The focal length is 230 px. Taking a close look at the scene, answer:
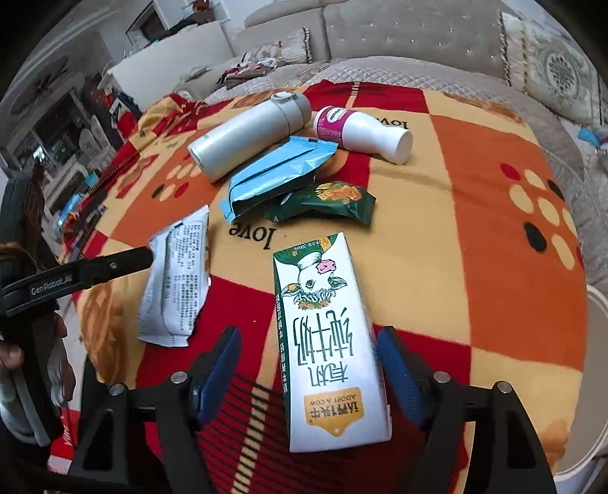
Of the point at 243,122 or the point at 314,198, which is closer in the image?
the point at 314,198

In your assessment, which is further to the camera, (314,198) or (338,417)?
(314,198)

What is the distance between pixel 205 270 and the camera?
0.647ft

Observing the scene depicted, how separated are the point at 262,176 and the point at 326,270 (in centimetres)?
12.0

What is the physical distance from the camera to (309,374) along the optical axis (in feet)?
0.341

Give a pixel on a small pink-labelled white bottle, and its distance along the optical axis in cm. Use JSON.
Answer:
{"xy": [361, 133], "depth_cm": 20.1}

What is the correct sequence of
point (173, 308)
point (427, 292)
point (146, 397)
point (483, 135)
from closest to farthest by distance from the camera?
point (146, 397) → point (427, 292) → point (173, 308) → point (483, 135)

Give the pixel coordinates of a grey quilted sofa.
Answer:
(399, 34)

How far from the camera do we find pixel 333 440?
3.37 inches

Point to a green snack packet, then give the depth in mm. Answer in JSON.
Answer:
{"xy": [326, 200], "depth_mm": 178}

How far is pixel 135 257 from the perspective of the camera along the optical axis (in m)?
0.144

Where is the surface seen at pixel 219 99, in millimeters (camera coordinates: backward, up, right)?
(-1056, 1017, -516)

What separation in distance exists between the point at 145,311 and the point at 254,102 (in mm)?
515

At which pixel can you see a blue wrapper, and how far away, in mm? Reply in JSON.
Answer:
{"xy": [274, 171], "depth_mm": 199}

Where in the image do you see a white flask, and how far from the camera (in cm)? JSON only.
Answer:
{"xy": [247, 137], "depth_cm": 24.8}

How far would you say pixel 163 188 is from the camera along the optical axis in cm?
33.4

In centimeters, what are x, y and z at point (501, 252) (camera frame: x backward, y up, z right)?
(-13.8, 1.4, 15.4)

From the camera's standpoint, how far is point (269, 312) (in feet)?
0.549

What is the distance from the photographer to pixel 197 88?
45.18 inches

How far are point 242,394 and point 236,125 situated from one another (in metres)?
0.284

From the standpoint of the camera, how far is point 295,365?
108 mm

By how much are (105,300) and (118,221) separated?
19.3cm
